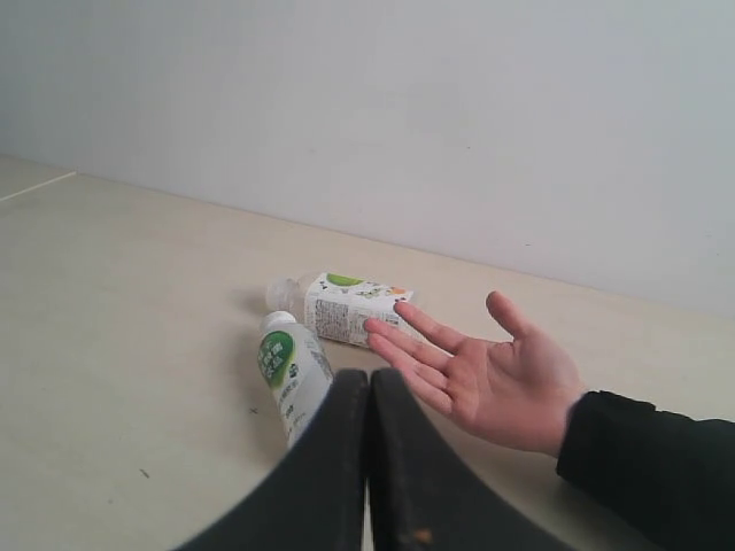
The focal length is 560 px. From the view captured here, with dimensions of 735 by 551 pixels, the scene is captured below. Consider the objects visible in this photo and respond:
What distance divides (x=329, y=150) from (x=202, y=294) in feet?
0.938

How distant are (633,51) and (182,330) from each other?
593mm

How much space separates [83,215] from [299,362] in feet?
2.026

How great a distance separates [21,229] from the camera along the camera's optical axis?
893 millimetres

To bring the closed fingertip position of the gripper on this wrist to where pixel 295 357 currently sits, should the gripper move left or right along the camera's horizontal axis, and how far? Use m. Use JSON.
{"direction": "left", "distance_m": 0.064}

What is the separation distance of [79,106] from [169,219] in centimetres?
31.0

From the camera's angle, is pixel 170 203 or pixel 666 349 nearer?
pixel 666 349

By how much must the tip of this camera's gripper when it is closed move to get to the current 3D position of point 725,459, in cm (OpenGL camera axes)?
(20.8, -8.8, -21.0)

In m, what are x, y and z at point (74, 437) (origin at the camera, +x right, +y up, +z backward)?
(-0.262, -0.166, -0.514)

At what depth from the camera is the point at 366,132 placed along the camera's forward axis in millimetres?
811

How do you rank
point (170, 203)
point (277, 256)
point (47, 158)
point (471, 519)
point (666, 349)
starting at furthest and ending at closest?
point (47, 158) > point (170, 203) > point (277, 256) > point (666, 349) > point (471, 519)

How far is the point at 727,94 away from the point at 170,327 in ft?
2.176

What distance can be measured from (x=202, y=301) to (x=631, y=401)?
0.514 m

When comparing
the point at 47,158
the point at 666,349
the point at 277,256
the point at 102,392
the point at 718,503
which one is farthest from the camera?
the point at 47,158

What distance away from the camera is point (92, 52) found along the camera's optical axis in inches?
38.12

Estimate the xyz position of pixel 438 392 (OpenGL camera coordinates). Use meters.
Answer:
(0.054, -0.104, -0.425)

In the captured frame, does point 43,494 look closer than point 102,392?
Yes

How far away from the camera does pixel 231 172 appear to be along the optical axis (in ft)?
3.154

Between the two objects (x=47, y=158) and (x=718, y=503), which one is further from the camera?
(x=47, y=158)

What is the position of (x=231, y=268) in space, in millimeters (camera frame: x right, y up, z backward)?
(-190, -21, -800)

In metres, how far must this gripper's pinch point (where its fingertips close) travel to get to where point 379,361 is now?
0.505

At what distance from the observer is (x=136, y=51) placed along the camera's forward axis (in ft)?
3.034

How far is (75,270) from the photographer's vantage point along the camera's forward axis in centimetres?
78.4

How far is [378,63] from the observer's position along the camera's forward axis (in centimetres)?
75.4

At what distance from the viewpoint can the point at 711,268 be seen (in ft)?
2.252

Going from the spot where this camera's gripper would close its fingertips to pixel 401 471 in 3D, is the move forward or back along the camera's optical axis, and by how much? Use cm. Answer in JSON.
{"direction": "back", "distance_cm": 4.2}

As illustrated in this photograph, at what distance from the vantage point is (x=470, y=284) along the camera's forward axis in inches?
30.42
